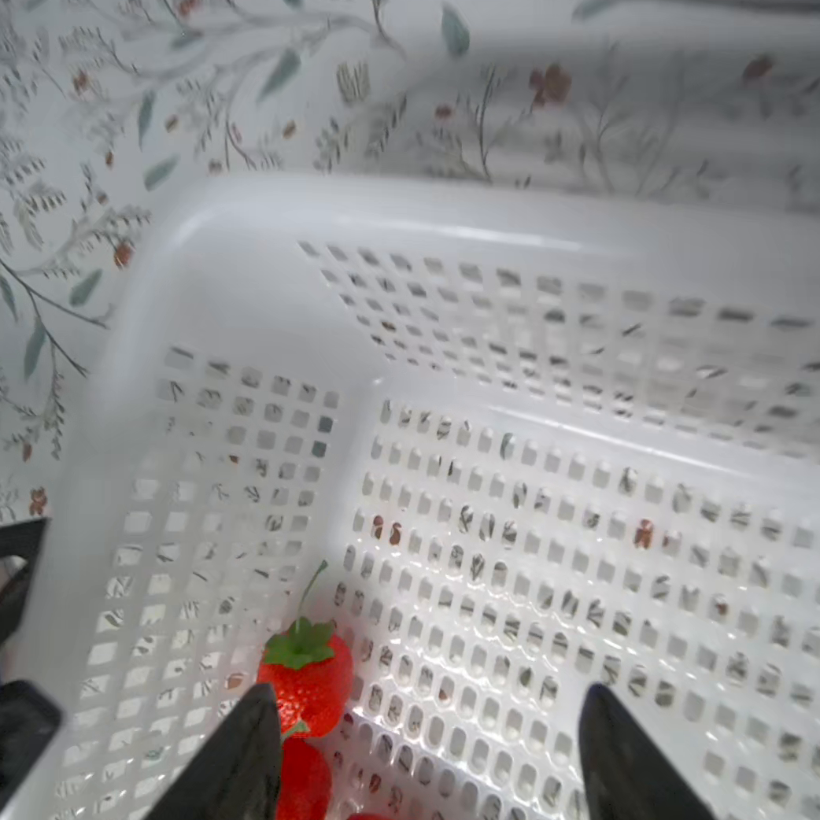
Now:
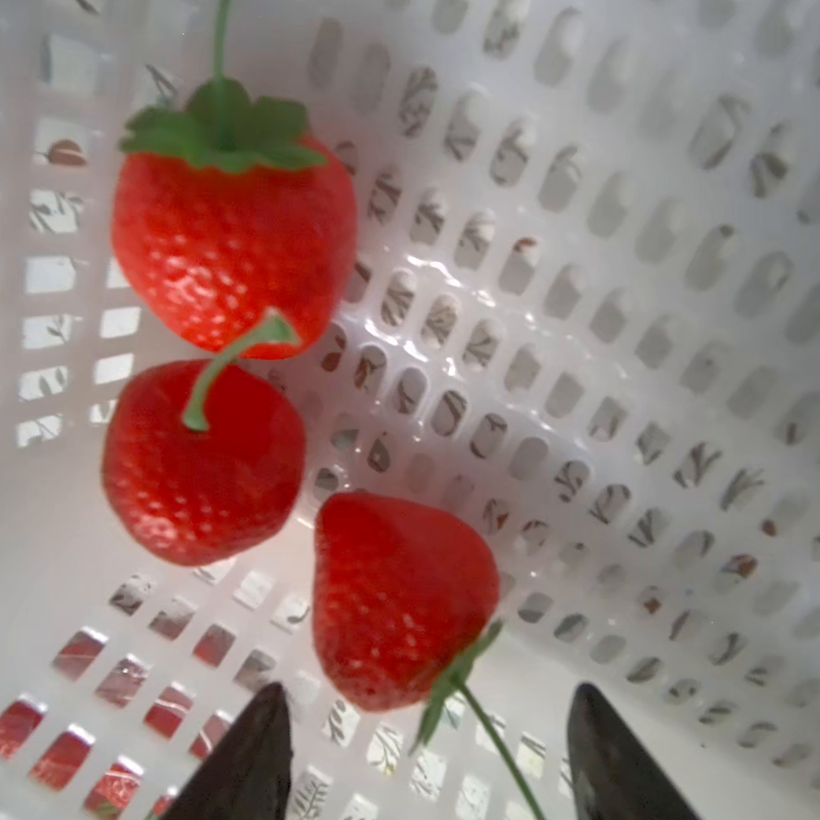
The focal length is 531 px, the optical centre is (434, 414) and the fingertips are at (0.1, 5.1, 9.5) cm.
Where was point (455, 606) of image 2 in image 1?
out of view
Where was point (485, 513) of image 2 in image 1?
out of view
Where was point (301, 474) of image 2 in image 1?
[327, 804]
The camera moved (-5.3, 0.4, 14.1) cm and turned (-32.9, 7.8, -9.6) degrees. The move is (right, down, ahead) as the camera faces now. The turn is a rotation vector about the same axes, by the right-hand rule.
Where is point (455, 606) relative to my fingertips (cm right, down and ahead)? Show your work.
Match in image 1: out of view, so can't triangulate
Depth ≈ 9.8 cm
Right of the camera ≈ 0.4 cm
Down from the camera ≈ 3.3 cm
From the fingertips = (right, down, depth) - fingertips = (0.4, 3.3, 9.8) - (0.1, 5.1, 9.5) = (0.3, -1.8, 0.3) cm
Between the fingers? maybe
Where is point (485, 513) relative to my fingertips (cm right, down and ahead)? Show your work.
Match in image 1: out of view, so can't triangulate
Depth ≈ 12.7 cm
Right of the camera ≈ 1.2 cm
Down from the camera ≈ 2.2 cm
From the fingertips = (right, down, depth) - fingertips = (1.2, 2.2, 12.7) - (0.1, 5.1, 9.5) = (1.1, -2.9, 3.2) cm
Between the fingers? no
